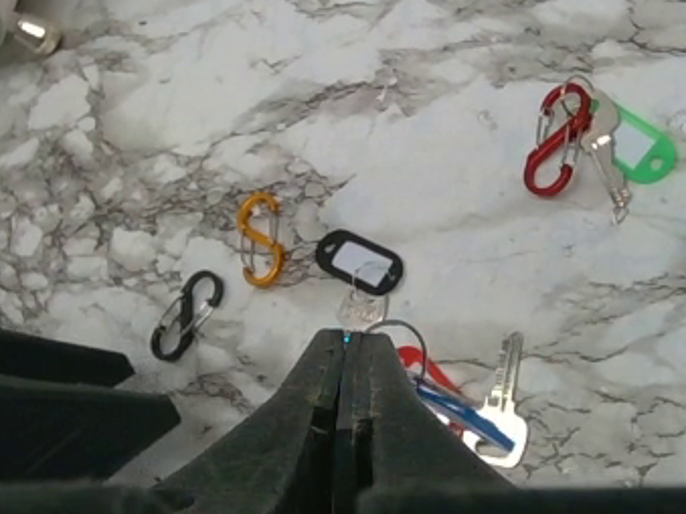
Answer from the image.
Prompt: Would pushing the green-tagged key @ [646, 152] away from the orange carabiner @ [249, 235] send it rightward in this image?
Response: yes

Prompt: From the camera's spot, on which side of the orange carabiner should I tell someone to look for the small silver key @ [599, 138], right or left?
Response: right

